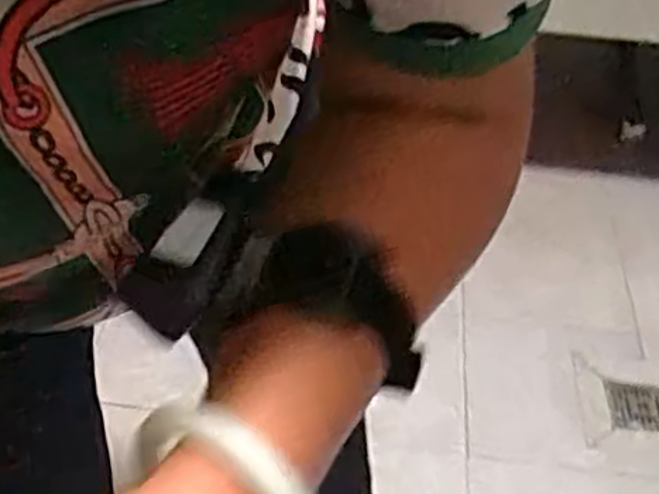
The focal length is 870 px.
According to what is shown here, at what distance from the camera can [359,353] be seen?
296 mm

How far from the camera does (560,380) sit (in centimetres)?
149.4

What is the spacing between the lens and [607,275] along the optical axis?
5.487 ft

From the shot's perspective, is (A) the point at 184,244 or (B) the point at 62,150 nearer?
(B) the point at 62,150

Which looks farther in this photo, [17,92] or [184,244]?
[184,244]

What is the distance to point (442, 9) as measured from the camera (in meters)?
0.287

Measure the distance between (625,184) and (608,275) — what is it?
8.89 inches

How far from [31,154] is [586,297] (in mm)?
1509

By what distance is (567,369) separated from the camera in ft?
4.989

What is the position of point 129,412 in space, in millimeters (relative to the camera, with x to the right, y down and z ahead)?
(-164, 135, 704)

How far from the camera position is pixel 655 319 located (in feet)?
5.204

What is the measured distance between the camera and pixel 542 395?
1464 millimetres

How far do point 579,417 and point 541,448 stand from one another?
0.104 metres

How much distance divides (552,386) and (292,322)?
1.264 meters

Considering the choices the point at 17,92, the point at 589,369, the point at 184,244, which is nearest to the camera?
the point at 17,92

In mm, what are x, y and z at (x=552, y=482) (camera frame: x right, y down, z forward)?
(338, 357, 1329)

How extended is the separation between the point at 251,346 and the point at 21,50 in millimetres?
121

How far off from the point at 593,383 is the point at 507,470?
0.863ft

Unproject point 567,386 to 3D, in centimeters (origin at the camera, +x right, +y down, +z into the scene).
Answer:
(40.4, 23.6, 148.7)

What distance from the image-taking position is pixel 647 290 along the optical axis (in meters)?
1.629

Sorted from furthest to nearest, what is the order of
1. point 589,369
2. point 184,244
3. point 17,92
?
point 589,369, point 184,244, point 17,92

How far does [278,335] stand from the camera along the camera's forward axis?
0.295 metres
